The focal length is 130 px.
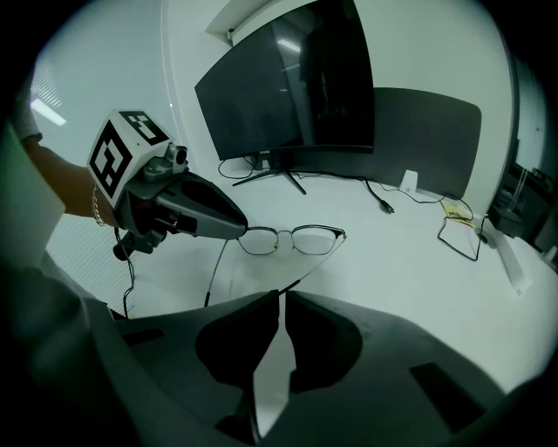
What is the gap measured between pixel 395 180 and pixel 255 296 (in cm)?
43.0

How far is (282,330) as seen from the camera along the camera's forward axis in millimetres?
125

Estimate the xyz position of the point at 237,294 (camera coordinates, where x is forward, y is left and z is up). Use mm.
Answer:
(156, 57, -91)

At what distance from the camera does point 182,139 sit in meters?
0.577

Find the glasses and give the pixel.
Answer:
(295,237)

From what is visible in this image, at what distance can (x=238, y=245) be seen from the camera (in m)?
0.233

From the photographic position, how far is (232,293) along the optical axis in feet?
0.519

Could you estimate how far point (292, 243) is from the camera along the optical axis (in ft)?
0.703

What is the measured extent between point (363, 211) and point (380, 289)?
6.54 inches

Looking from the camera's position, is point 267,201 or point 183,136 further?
point 183,136

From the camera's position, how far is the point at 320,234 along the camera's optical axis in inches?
8.56

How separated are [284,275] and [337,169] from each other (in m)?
0.383

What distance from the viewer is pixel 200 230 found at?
131 mm

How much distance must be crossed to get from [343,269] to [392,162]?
328 mm

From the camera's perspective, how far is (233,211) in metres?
0.168

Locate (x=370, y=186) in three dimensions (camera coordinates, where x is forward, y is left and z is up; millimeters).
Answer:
(323, -253, 108)

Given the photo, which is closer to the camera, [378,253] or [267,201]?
[378,253]

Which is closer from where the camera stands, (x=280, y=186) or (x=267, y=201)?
(x=267, y=201)
